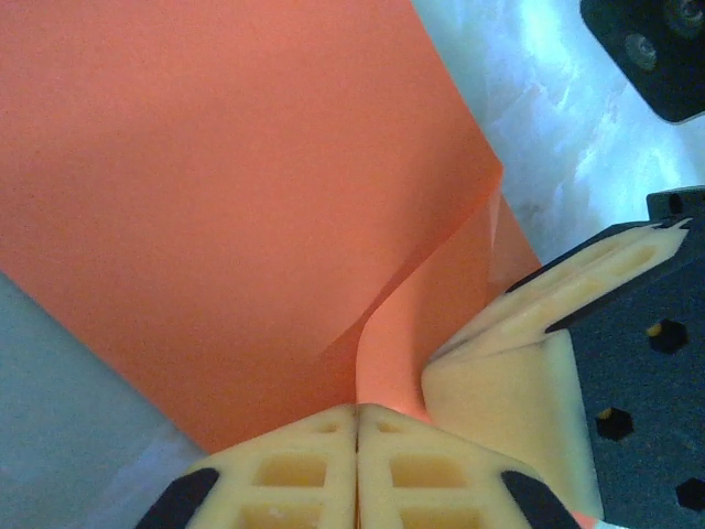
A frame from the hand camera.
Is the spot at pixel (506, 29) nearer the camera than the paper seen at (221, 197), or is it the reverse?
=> The paper seen at (221, 197)
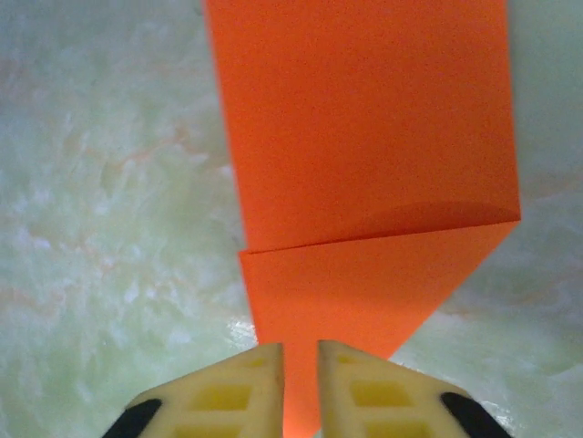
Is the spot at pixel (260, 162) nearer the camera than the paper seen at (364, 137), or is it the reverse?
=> The paper seen at (364, 137)
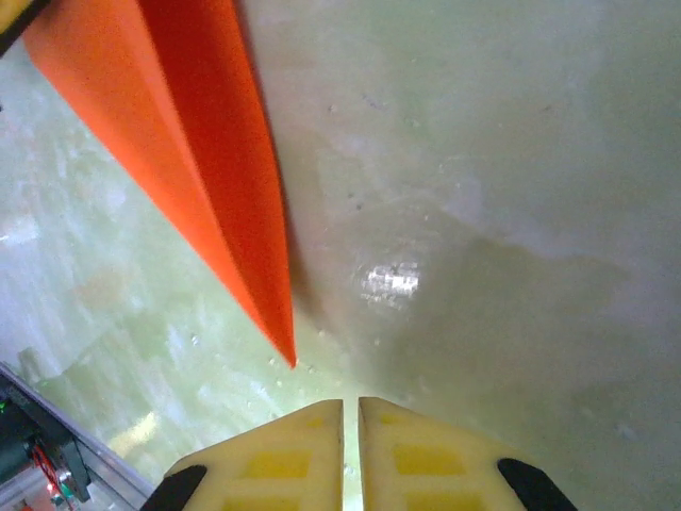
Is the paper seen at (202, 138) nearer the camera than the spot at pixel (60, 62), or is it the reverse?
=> The paper seen at (202, 138)
